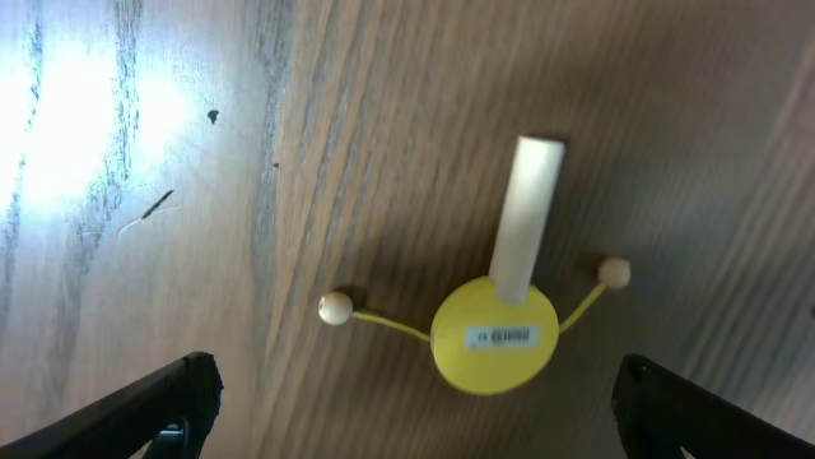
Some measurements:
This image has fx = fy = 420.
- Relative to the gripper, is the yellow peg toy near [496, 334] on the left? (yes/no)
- no
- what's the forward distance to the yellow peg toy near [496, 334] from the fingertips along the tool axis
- Around 53 mm to go.
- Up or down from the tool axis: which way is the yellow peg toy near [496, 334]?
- It's down in the gripper's frame.
